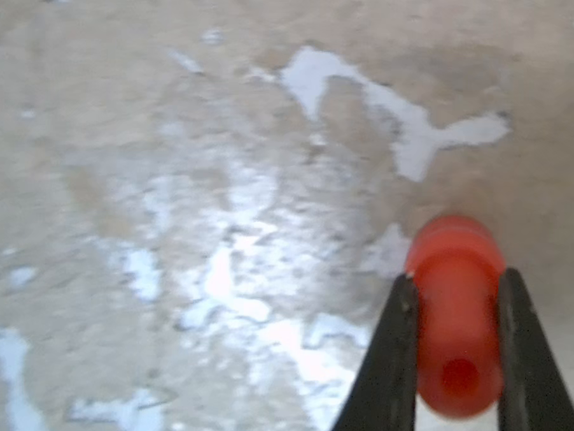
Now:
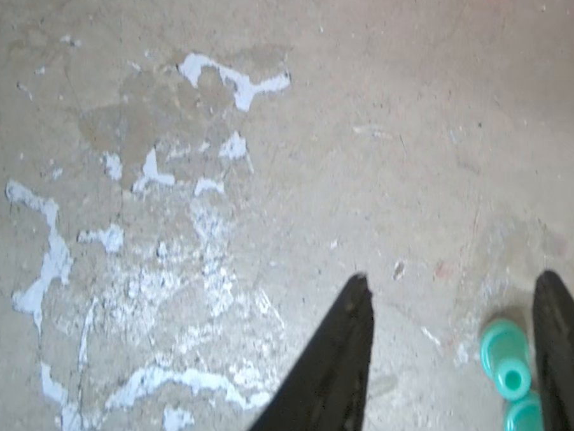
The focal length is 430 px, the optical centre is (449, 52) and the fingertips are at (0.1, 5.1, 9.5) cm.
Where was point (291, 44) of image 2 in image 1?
[514, 50]
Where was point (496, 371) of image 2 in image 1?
out of view
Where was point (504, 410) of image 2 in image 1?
out of view
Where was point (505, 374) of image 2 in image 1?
out of view
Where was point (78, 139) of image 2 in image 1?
[66, 208]
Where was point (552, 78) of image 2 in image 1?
out of view
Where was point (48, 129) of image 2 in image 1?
[1, 180]
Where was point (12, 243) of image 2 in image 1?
out of view
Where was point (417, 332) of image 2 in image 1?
out of view
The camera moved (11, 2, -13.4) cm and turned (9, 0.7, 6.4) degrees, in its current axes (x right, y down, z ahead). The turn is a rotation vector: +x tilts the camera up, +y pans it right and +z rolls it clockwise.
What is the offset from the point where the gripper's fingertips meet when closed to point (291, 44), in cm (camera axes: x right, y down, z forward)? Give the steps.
Same point in image 1: (514, 50)
Lens distortion: small
Without the rotation = (514, 50) rotated by (-9, -0.7, -6.4) degrees = (512, 111)
Parallax in x = 512 - 291 = 221 px
Pixels from centre = 512 - 449 = 63 px
Depth = (focal length × move right - pixels from centre × move ahead) / parallax = (430 × 11 - 63 × (-13.4)) / 221 = (4730 - (-844.2)) / 221 = 5574.2 / 221 = 25.2 cm
Right of the camera = (x - centre x) × depth / focal length = (291 - 449) × 25.2 / 430 = -9.3 cm
Down from the camera = (y - centre y) × depth / focal length = (44 - 52) × 25.2 / 430 = -0.5 cm
Offset = (right, down, depth) - fingertips = (-9.3, -0.5, 25.2) - (0.1, 5.1, 9.5) = (-9.4, -5.6, 15.7) cm
Is that point where the fingertips would close? no
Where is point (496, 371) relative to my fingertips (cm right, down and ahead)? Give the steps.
Same point in image 1: out of view, so can't triangulate
Depth ≈ 20.0 cm
Right of the camera ≈ 2.2 cm
Down from the camera ≈ 13.8 cm
Offset = (right, down, depth) - fingertips = (2.2, 13.8, 20.0) - (0.1, 5.1, 9.5) = (2.1, 8.7, 10.5) cm
Is that point where the fingertips would close? no
